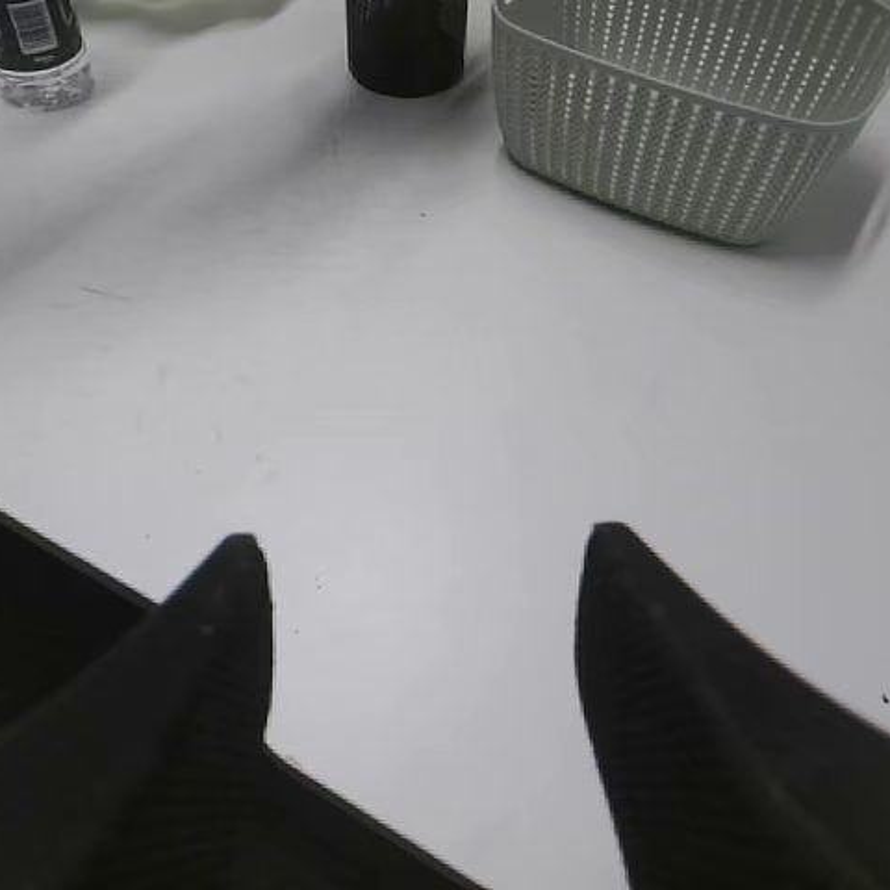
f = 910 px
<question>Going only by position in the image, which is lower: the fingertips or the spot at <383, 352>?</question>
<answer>The fingertips</answer>
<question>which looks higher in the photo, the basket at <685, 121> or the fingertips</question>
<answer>The basket at <685, 121></answer>
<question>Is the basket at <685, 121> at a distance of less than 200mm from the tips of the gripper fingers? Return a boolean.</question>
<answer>False</answer>
